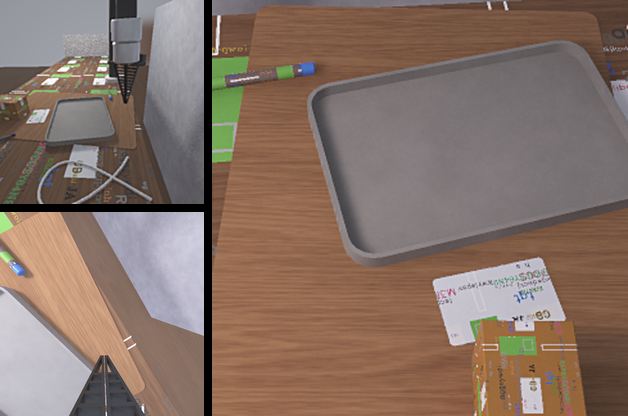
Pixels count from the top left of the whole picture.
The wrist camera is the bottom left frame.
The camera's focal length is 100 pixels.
[request] I'd like the distance from the camera to pixel (86, 353). I need it in mm. Leave out the unit.
[reply] 175
[request] Guess how far the tray located at (36, 363) is from the lens. I need it in mm. Leave out the unit.
[reply] 171
[request] Camera-to-pixel (17, 415) range (mm)? Leave out the unit.
[reply] 184
[request] Assess if pixel (21, 356) is at a larger distance from the camera than pixel (136, 242). Yes or no?
[reply] no
[request] Guess how far pixel (202, 346) is from the lens. I need it in mm. Leave out the unit.
[reply] 1071
[request] Pixel (103, 217) and pixel (166, 360): which is further from the camera?
[reply] pixel (166, 360)
